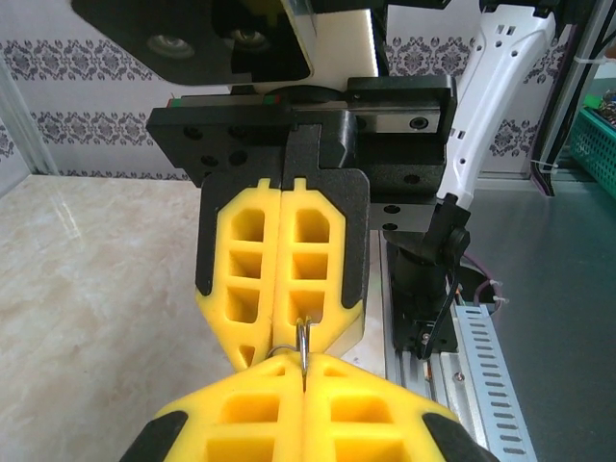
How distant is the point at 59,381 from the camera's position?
1.345 ft

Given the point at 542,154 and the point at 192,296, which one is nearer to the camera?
the point at 192,296

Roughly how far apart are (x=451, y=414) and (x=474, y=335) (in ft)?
1.389

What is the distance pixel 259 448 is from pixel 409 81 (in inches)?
4.30

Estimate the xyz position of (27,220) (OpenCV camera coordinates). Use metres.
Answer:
(-0.475, -0.023, 0.649)

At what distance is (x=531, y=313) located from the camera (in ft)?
1.514

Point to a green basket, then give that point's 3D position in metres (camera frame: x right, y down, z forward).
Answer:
[597,134], at (0.513, -0.173, 0.649)

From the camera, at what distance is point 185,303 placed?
49.2cm

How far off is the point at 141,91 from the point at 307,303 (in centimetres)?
73.3

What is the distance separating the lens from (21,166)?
2.606ft

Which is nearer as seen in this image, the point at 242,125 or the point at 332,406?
the point at 332,406

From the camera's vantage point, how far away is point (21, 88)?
73.8 centimetres

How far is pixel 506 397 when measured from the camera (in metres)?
0.381

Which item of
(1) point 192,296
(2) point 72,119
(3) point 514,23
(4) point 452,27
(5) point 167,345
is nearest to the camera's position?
(3) point 514,23

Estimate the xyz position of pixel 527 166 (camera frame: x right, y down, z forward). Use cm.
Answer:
(41.8, -12.4, 69.4)

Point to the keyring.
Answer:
(304, 346)

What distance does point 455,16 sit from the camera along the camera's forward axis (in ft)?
1.863

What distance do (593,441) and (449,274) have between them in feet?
0.738

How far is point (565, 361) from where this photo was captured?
16.12 inches
